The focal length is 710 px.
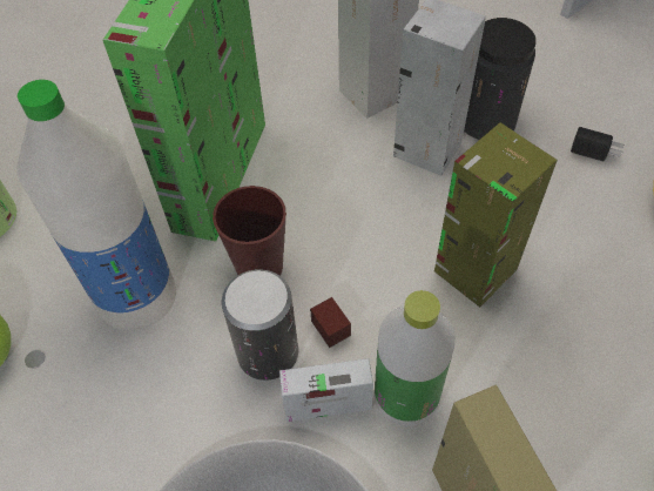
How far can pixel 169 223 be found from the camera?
2.795 feet

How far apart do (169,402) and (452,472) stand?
0.302 m

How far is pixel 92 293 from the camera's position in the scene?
2.425 feet

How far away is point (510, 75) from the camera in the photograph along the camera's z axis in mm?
837

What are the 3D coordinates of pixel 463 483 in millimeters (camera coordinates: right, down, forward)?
(117, 204, 603)

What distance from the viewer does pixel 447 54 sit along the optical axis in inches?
29.60

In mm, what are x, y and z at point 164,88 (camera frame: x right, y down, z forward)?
(-147, -143, 659)

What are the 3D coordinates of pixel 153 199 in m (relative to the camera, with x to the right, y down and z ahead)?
(-0.215, -0.058, 0.898)

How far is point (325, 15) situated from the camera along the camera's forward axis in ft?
3.585

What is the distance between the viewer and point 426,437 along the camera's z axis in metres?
0.717

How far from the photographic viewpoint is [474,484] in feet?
1.870

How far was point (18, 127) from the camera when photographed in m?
0.971

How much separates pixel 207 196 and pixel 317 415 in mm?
268

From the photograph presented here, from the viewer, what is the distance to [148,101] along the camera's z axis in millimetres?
680
